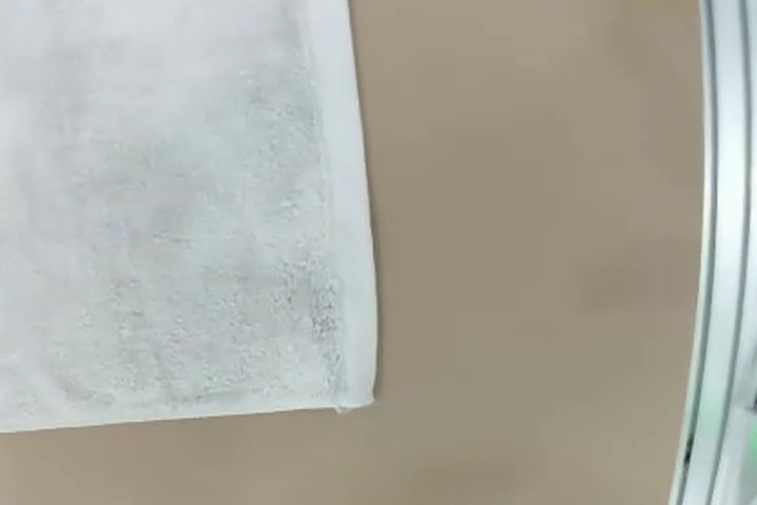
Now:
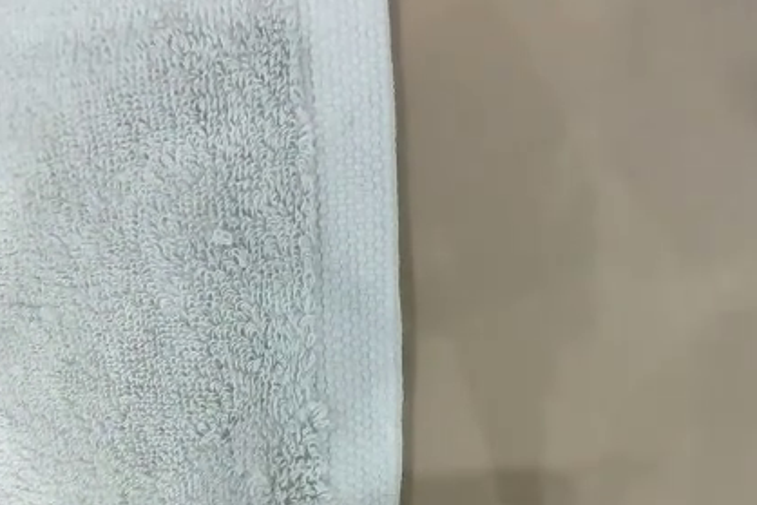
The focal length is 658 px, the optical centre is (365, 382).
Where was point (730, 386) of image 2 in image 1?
[550, 261]
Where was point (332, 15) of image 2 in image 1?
[336, 93]
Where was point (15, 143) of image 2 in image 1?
[177, 155]
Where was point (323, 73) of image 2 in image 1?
[333, 121]
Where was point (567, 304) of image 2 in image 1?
[455, 223]
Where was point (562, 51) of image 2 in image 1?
[445, 103]
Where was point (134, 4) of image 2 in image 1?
[239, 87]
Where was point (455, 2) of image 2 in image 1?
[393, 84]
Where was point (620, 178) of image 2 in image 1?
[477, 161]
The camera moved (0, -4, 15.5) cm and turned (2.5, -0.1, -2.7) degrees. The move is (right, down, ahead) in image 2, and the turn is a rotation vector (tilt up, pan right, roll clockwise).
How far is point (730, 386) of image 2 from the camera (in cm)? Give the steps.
Same point in image 1: (550, 261)
Lens distortion: too large to triangulate
Depth ~ 14.4 cm
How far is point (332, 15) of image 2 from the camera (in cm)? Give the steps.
Same point in image 1: (336, 93)
Lens distortion: too large to triangulate
Depth ~ 12.0 cm
